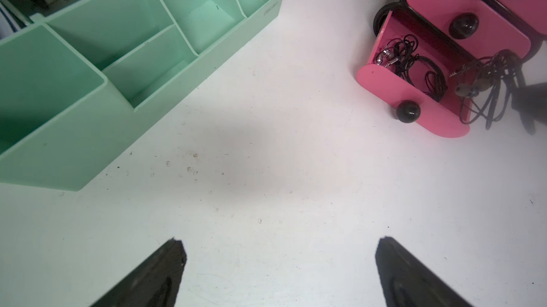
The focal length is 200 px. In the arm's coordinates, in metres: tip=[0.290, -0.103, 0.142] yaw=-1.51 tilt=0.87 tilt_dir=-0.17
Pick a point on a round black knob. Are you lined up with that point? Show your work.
Round black knob: at (464, 25)
Where the gripper would land if lowered straight down: (248, 230)
Gap right in the picture ~ 0.254 m
Gap up in the picture ~ 0.230 m
Picture right, in the arm's axes = (cos(yaw), sin(yaw)) = (cos(-1.51), sin(-1.51)) = (0.061, -0.998)
Picture up, in the arm's axes = (-sin(yaw), cos(yaw)) = (0.998, 0.061)
Move = gap right * picture right + gap up * picture up = 0.254 * (0.061, -0.998) + 0.230 * (0.998, 0.061) = (0.245, -0.239) m
Target = tip + move = (0.290, -0.103) + (0.245, -0.239) = (0.535, -0.342) m
Distance to move = sqrt(0.245**2 + (-0.239)**2) = 0.342 m
Lined up (within 0.02 m)? 0.342 >= 0.02, so no
